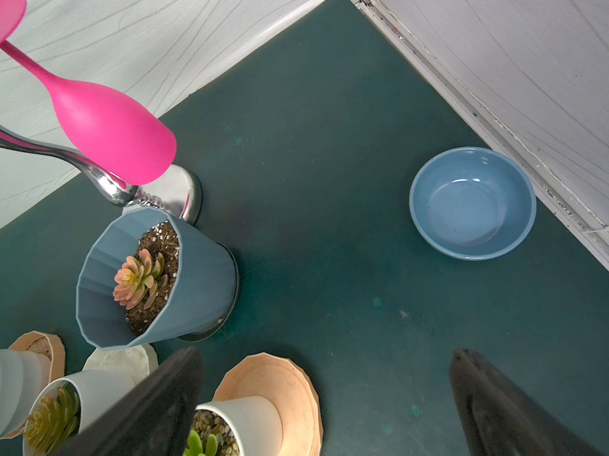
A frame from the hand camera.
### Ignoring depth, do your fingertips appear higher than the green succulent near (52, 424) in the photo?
yes

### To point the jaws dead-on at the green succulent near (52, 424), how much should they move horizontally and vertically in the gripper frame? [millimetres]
left by 302 millimeters and down by 239 millimeters

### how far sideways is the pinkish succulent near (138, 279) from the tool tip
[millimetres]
left by 202 millimeters

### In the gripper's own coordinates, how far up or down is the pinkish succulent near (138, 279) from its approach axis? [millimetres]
down by 99 millimeters

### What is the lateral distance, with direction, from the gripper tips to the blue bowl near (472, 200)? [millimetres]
right by 179 millimeters

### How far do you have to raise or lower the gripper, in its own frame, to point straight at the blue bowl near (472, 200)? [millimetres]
down by 34 millimeters

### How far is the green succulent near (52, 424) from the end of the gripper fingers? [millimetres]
399 millimeters

